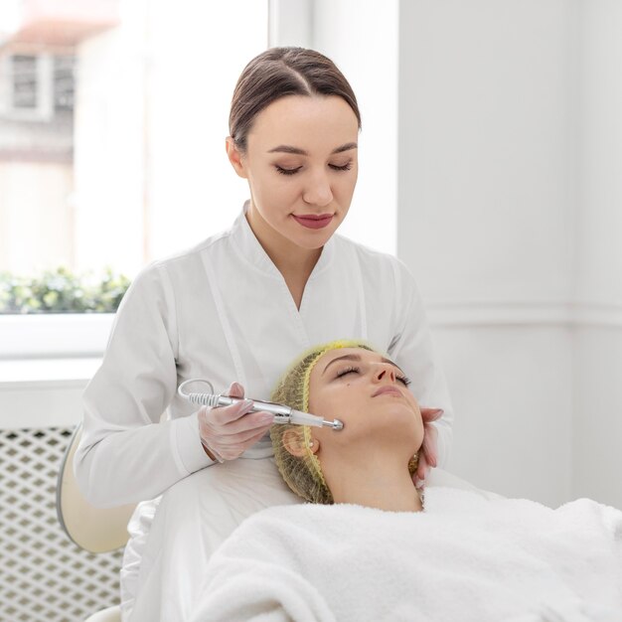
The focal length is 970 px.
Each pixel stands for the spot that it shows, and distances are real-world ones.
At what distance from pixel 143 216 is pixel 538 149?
1.07 meters

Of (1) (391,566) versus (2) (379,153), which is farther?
(2) (379,153)

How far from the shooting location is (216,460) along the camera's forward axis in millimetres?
1501

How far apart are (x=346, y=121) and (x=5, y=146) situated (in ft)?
4.57

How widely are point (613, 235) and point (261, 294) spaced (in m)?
1.04

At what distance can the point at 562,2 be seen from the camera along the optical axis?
234 centimetres

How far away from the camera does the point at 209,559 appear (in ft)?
4.38

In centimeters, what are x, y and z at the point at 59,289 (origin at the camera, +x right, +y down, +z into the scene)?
(-68, -6, 262)

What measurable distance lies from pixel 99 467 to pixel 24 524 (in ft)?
3.13

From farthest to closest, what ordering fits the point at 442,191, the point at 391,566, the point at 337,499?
the point at 442,191 > the point at 337,499 > the point at 391,566

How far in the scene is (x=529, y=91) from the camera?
91.5 inches

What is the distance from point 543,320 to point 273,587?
1440 millimetres

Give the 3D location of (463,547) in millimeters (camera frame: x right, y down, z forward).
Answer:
(200, 311, 1278)

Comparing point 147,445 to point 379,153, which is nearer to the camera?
point 147,445

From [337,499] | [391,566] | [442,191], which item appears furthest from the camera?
[442,191]

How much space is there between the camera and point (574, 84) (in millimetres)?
2385

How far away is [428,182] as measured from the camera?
2.24m

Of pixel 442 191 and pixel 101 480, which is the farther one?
pixel 442 191

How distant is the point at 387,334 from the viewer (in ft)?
5.69

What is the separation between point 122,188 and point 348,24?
0.75 metres

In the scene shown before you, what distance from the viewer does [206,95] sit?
8.73ft

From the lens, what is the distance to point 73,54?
8.46ft

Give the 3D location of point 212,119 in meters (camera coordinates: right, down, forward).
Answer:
(-0.27, -0.52, 2.67)
